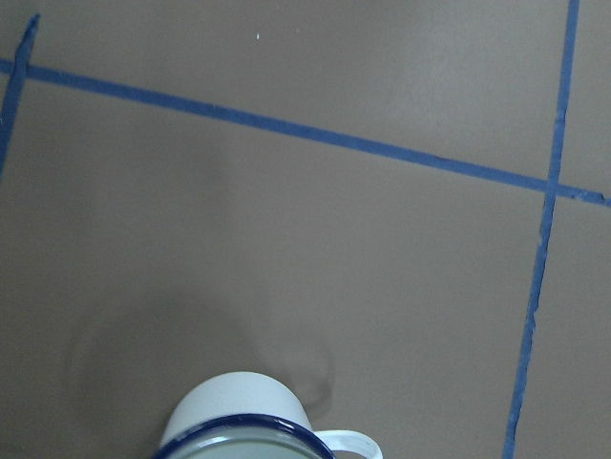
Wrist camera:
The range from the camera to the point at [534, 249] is 35.0 centimeters.
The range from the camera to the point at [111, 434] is 29.5 centimeters.
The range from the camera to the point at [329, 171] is 32.3 centimeters.
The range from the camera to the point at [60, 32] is 29.5 centimeters.
